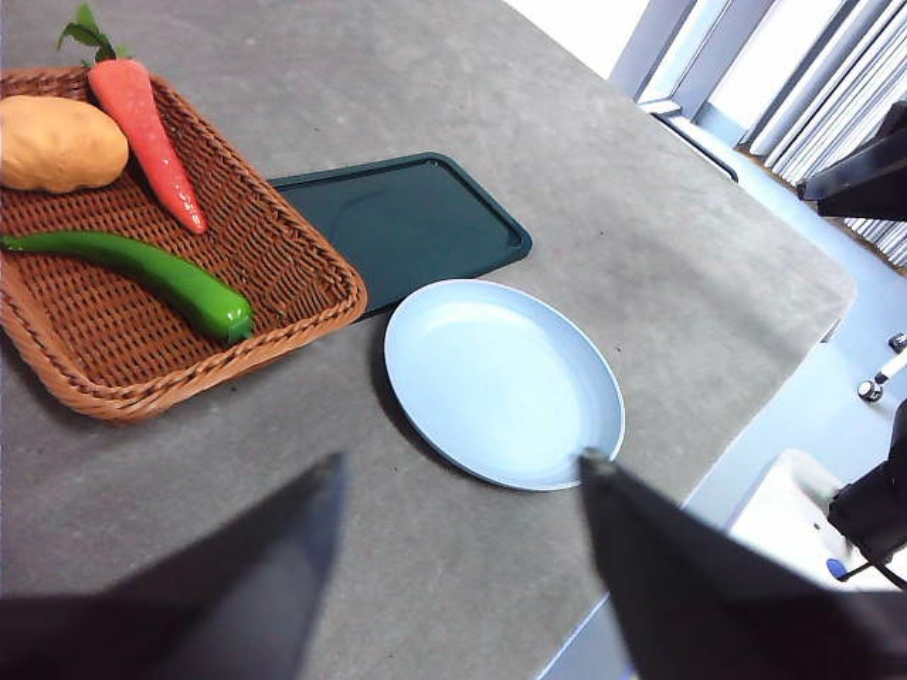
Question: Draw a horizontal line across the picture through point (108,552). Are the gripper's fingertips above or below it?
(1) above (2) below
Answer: (1)

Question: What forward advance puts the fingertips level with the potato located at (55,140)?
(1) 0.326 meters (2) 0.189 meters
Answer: (1)

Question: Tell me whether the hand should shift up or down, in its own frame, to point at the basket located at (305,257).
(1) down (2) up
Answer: (1)

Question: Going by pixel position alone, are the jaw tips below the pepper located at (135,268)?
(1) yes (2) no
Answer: (1)

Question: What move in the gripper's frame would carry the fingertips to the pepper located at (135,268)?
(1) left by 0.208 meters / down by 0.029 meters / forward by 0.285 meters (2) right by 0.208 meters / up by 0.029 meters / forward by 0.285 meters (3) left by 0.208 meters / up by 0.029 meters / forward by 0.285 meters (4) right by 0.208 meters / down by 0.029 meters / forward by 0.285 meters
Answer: (1)

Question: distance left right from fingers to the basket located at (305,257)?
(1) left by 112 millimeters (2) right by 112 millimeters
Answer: (1)

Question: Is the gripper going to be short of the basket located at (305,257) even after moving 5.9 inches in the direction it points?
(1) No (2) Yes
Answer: (2)

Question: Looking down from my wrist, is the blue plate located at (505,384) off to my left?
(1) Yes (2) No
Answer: (2)

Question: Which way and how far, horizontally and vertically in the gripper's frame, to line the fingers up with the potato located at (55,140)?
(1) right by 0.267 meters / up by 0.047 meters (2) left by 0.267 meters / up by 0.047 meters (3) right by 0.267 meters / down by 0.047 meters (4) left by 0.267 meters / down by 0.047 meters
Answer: (2)

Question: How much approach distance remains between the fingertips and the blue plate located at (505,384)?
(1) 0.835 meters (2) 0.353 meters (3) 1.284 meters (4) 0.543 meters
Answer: (2)

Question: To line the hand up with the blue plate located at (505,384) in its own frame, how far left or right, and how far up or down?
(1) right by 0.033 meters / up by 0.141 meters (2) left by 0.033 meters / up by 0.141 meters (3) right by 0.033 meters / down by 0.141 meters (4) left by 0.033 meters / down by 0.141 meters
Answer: (3)

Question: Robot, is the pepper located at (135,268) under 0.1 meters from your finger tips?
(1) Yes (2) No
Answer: (2)

